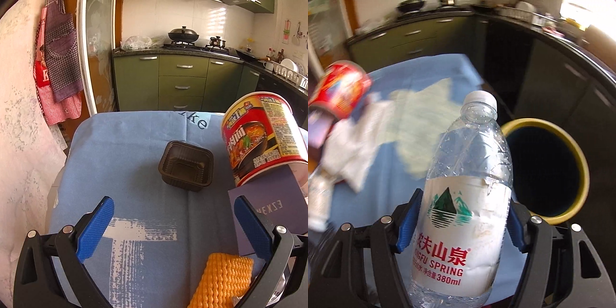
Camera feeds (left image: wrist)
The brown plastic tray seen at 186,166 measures 0.072m across.
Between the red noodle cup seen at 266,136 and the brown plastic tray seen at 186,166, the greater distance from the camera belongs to the brown plastic tray.
